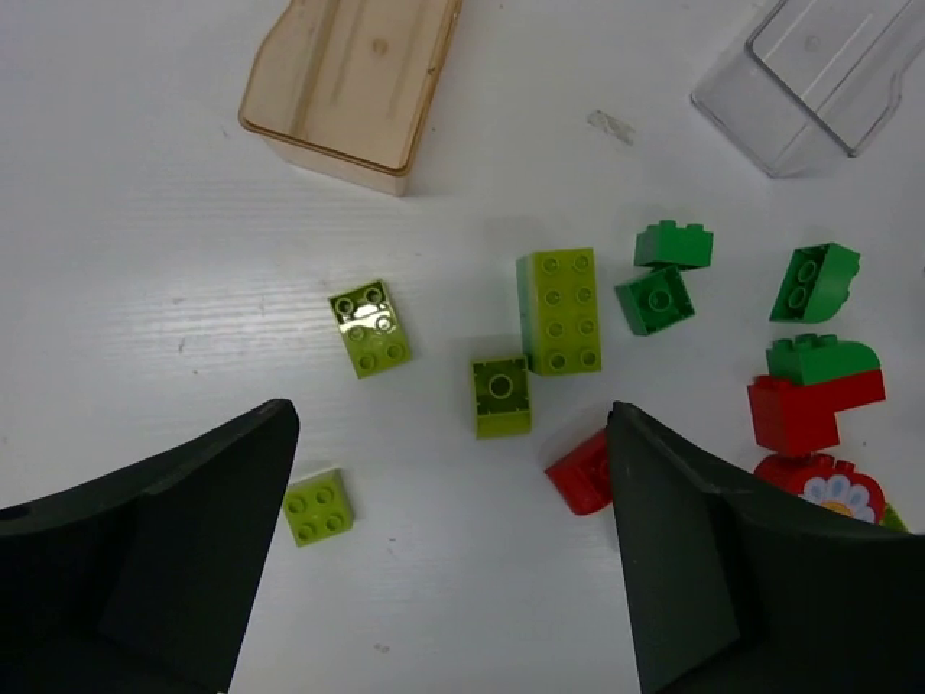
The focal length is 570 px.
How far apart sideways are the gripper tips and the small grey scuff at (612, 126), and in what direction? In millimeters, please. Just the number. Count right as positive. +92
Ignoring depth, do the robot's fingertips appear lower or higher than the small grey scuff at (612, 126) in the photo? lower
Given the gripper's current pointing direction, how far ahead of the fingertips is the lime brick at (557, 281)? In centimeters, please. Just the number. 12.7
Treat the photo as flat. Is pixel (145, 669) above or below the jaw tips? below
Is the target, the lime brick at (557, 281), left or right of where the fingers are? right
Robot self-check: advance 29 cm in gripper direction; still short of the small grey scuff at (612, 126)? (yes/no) no
